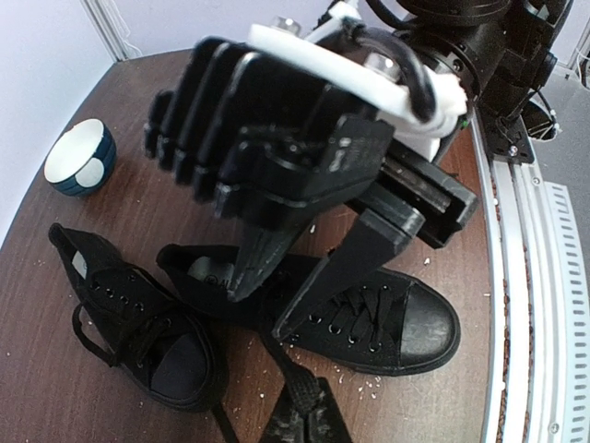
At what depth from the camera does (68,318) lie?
289 millimetres

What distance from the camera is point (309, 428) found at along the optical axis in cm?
6.6

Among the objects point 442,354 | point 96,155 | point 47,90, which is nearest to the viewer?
point 442,354

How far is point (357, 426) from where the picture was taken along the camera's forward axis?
0.731 ft

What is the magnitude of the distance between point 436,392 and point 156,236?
0.33 metres

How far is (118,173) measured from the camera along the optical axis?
14.94 inches

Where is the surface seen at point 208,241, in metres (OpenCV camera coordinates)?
(-0.099, 0.011, 0.316)

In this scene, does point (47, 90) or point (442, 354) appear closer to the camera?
point (442, 354)

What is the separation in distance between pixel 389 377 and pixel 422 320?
0.205 feet

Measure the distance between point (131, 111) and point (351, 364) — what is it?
1.646ft

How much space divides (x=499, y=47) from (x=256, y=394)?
303mm

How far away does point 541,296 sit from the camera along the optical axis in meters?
0.25

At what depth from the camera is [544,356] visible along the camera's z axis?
0.723 ft

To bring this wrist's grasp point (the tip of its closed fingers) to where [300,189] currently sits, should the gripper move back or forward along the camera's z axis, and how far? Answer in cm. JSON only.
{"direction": "back", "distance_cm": 3.1}

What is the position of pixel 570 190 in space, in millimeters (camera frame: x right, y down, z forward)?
(342, -52, 294)

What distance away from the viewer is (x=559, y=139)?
1.083ft

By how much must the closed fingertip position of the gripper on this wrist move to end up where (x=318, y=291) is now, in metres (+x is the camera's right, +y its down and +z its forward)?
(0.005, -0.028, 0.032)

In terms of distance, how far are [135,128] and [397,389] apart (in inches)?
19.26

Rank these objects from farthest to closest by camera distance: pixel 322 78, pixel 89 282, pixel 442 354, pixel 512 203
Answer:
pixel 512 203, pixel 89 282, pixel 442 354, pixel 322 78

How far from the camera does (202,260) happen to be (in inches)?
9.72

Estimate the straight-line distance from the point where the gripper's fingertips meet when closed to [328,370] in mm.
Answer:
169

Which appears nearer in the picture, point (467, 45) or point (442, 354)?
point (467, 45)

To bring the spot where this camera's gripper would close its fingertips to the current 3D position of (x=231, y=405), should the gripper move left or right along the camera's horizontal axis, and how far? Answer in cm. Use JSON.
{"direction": "left", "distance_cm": 6.4}

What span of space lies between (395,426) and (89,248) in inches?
13.14

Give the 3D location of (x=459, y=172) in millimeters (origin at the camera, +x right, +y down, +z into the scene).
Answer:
(181, -68, 324)

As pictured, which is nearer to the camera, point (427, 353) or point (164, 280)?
point (427, 353)

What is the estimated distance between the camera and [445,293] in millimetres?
266
